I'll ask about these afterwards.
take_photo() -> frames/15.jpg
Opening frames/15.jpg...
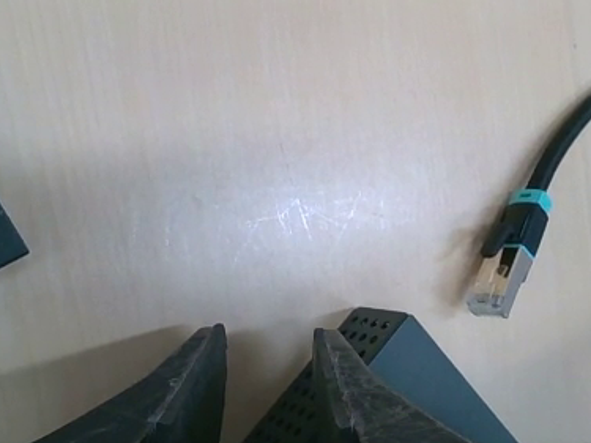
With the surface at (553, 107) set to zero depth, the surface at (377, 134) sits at -3.2 cm.
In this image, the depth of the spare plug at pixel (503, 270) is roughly 17.9 cm.
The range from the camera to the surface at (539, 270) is 20.4 cm.
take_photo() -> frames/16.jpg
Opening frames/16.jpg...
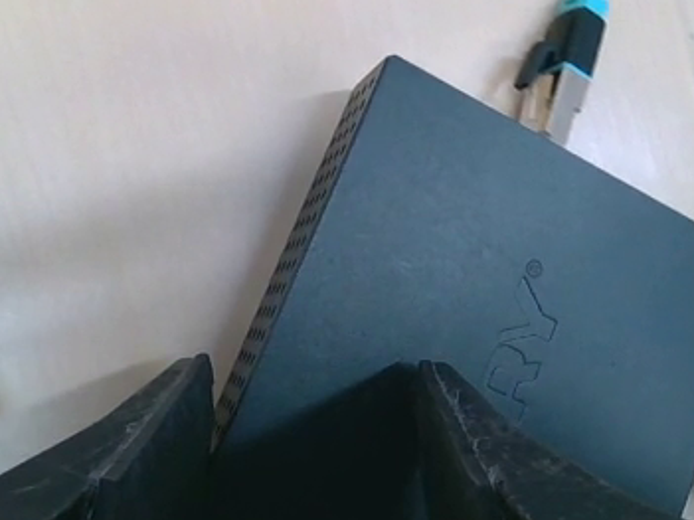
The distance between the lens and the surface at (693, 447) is 15.6 cm.
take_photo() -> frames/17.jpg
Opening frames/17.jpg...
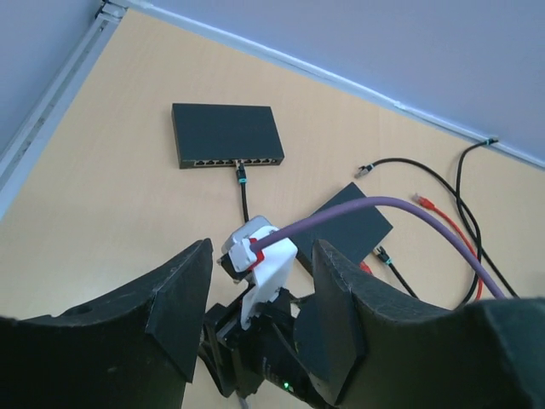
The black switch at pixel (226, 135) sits 49.8 cm from the camera.
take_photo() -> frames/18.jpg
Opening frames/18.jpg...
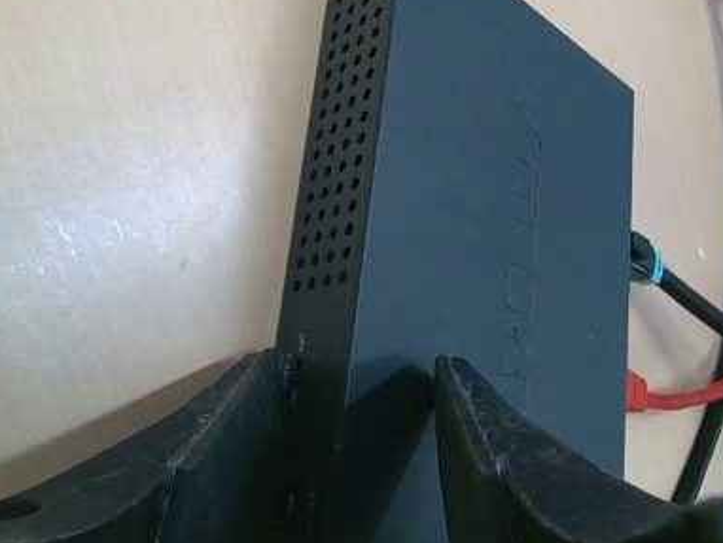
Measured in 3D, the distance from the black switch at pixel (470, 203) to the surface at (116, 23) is 7.9 cm.
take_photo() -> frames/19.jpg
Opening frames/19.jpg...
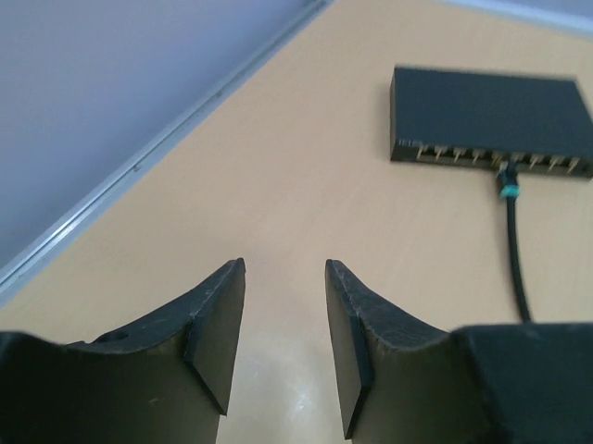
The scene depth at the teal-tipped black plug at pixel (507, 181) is 26.6 cm.
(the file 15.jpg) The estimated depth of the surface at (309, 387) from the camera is 15.6 cm.
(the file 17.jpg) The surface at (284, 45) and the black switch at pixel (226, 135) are 27.4 cm apart.
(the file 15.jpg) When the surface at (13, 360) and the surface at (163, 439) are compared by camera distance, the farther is the surface at (13, 360).
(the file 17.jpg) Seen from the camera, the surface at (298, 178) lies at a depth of 53.8 cm.
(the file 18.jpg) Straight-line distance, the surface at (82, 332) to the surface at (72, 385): 0.9 cm.
